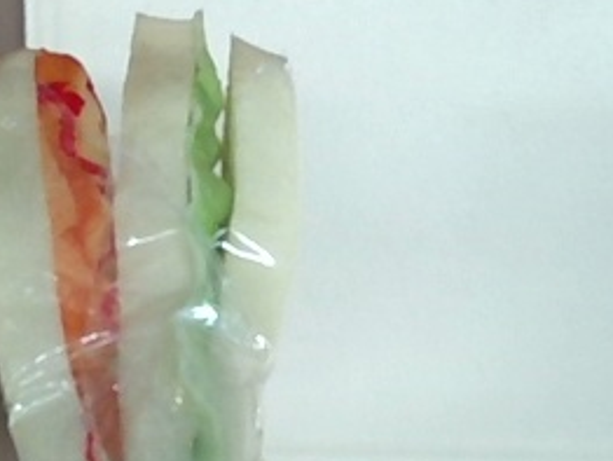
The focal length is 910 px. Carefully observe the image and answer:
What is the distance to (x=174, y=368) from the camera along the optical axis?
0.131m

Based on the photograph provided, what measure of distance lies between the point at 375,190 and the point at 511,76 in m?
0.073

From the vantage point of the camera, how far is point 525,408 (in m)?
0.428

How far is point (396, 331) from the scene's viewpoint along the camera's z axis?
41.1cm

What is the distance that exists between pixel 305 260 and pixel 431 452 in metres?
0.112

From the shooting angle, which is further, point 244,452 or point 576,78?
point 576,78

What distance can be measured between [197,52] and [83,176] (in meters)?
0.039

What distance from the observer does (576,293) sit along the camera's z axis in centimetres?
41.3

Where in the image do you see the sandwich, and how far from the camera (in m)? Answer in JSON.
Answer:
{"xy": [139, 314], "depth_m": 0.135}

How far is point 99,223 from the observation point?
5.70 inches

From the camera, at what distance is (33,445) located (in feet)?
0.416

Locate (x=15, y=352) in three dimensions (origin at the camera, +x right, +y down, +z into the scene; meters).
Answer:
(-0.044, 0.018, 0.133)

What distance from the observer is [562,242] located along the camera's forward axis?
0.405 m

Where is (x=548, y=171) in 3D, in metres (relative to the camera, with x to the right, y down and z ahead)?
(0.102, -0.025, 0.395)

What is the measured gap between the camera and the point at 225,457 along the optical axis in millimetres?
129

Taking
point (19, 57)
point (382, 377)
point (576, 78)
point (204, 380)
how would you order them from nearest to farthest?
1. point (204, 380)
2. point (19, 57)
3. point (576, 78)
4. point (382, 377)

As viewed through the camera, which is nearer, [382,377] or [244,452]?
[244,452]

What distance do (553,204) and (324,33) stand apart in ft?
0.406
